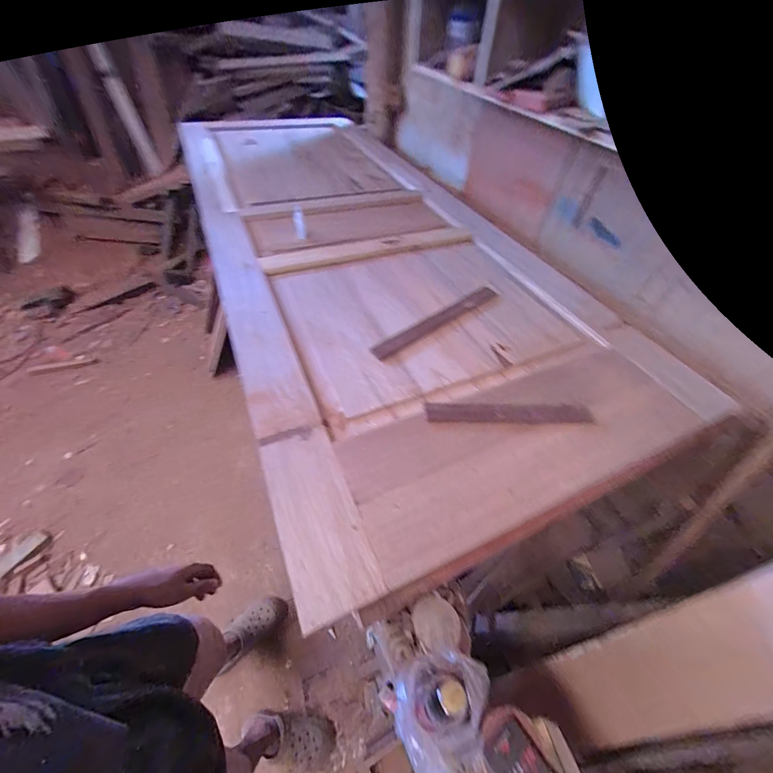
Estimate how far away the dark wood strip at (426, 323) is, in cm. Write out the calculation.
Edge pixels: (374, 356), (492, 289)
Actual span ≈ 29.6 cm
Span in the image = √((492 - 374)² + (356 - 289)²) = 136 px
Focal length ≈ 330 px
Distance from the camera = focal length · actual span / span in the image = 330 · 29.6 / 136 = 71.8 cm
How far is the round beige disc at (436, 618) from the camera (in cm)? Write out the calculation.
Edge pixels: (436, 591), (436, 651)
Actual span ≈ 10.4 cm
Span in the image = 651 - 591 = 60 px
Distance from the camera = focal length · actual span / span in the image = 330 · 10.4 / 60 = 57.2 cm
